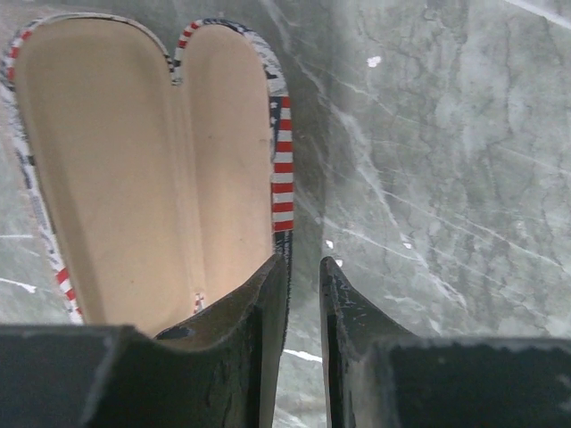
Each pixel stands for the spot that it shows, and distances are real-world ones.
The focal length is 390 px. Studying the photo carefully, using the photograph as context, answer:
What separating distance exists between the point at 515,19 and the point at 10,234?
333mm

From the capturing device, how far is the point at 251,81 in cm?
15.0

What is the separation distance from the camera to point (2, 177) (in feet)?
0.872

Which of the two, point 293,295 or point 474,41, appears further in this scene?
point 293,295

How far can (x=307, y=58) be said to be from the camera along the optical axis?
152mm

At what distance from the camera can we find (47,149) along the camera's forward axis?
13.8 cm

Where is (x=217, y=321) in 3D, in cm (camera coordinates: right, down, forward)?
(-1.5, 2.3, 8.4)

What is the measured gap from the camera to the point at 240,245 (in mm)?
198

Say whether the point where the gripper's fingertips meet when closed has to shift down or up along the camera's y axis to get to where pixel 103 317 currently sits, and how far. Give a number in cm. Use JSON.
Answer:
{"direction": "down", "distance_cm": 2.9}

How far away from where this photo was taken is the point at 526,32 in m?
0.119

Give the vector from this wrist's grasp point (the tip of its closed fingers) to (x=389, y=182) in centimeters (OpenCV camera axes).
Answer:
(3.8, -3.2, 1.1)

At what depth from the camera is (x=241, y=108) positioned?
160mm

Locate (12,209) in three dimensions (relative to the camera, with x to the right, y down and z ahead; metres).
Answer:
(-0.186, -0.003, 0.278)

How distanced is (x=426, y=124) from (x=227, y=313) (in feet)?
0.341

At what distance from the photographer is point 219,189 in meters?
0.187

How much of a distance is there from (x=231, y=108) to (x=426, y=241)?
0.101m

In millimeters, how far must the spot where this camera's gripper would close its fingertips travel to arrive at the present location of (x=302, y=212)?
40

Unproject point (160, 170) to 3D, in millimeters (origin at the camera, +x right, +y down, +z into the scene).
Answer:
(-57, -20, 181)

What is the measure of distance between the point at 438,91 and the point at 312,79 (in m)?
0.049

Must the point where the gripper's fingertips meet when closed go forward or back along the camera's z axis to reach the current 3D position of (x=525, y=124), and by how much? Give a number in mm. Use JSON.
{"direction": "back", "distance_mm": 19}

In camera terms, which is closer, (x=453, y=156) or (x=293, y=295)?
(x=453, y=156)

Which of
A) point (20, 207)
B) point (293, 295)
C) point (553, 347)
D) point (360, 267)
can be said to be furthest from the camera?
point (20, 207)

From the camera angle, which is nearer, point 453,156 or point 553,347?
point 553,347

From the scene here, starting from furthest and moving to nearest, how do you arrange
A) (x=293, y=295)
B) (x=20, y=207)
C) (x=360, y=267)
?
1. (x=20, y=207)
2. (x=293, y=295)
3. (x=360, y=267)

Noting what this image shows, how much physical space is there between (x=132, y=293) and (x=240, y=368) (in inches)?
5.54

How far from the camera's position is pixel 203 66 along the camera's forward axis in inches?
6.12

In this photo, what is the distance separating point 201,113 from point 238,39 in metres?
0.039
